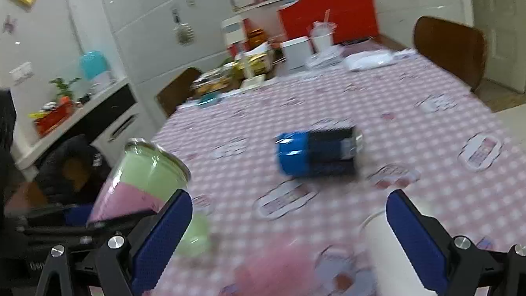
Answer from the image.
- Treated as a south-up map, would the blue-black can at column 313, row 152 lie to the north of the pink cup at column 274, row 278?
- No.
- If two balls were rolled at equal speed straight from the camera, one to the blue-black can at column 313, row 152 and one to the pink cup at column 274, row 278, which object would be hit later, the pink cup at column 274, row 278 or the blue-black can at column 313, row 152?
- The blue-black can.
